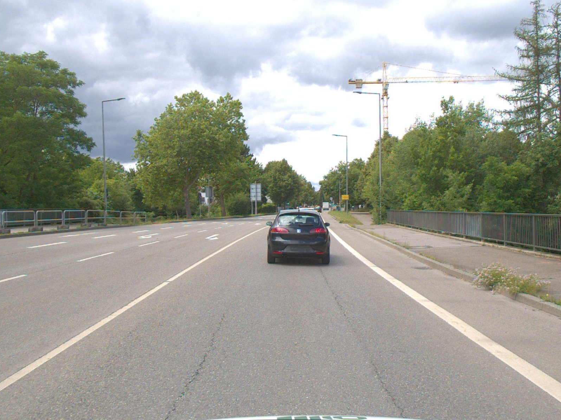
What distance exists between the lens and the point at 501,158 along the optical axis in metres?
40.0

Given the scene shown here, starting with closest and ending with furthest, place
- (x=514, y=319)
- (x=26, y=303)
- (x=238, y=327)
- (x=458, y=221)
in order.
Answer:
(x=238, y=327) → (x=514, y=319) → (x=26, y=303) → (x=458, y=221)

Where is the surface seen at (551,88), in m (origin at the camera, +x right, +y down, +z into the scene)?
(19.71, -8.45, 40.82)

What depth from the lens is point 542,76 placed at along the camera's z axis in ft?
128

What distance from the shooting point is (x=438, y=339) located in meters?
6.56

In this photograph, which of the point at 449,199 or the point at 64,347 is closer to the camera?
the point at 64,347

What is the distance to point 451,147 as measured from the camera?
121 feet

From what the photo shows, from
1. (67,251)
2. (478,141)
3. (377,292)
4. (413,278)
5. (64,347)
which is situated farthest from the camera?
(478,141)

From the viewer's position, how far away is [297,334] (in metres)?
6.78

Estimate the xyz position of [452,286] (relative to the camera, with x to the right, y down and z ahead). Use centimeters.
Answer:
(339, 144, 1113)

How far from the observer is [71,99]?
40759 millimetres

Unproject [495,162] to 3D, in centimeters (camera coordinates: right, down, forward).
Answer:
(1323, -281, 3446)

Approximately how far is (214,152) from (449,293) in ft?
184

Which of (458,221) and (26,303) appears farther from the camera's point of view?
(458,221)

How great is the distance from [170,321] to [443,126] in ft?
110

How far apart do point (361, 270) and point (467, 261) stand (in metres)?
2.88

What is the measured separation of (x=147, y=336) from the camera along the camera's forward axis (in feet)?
21.9

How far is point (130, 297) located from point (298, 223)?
6.56m

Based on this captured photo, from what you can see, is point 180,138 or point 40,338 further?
point 180,138

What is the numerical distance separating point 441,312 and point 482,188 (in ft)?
95.4

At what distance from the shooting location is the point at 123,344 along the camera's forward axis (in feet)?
20.7

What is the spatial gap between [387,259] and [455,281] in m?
5.29

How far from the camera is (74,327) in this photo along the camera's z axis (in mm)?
7234
